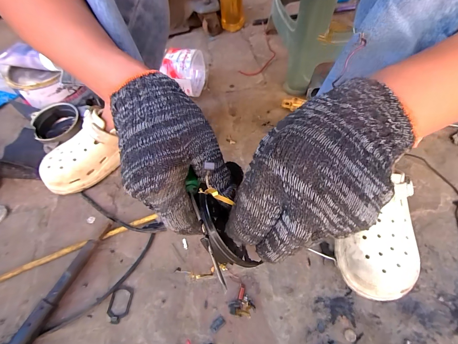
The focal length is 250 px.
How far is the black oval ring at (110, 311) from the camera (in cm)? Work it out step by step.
Opposite edges: (125, 285), (113, 324)
Physical size ≈ 5.8 cm
Apparent size = √((125 − 113)² + (324 − 285)²) = 41 px
Depth = focal length × physical size / apparent size = 250 × 5.8 / 41 = 35.4 cm
